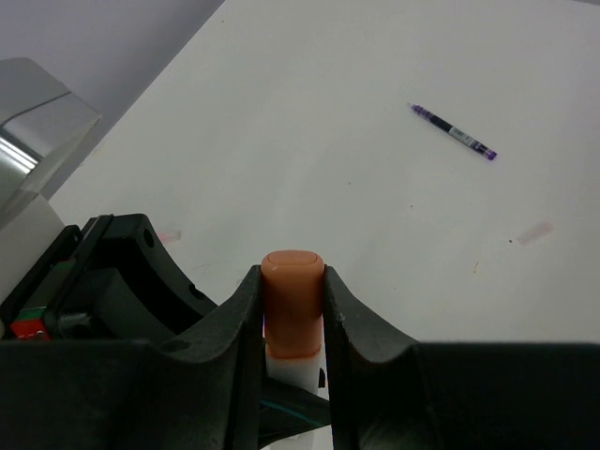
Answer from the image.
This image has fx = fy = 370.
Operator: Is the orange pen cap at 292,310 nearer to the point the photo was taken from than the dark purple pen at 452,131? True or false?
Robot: True
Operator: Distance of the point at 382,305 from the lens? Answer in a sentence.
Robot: The z-distance from the camera to the point at 382,305 is 36.8 centimeters.
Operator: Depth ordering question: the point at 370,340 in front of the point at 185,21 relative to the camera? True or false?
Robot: True
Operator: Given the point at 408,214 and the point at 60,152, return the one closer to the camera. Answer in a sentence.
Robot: Of the point at 408,214 and the point at 60,152, the shallower in depth is the point at 60,152.
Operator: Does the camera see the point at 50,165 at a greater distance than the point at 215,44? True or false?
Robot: False
